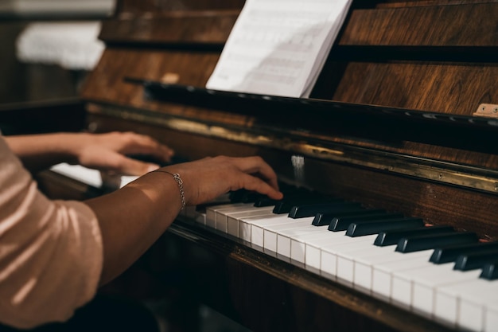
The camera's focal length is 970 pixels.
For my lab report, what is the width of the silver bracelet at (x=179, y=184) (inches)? Something like 0.2 inches.
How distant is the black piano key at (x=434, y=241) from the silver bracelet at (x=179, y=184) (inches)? Straight line: 10.9 inches.
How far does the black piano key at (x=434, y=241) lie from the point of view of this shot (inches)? About 38.5 inches from the camera.
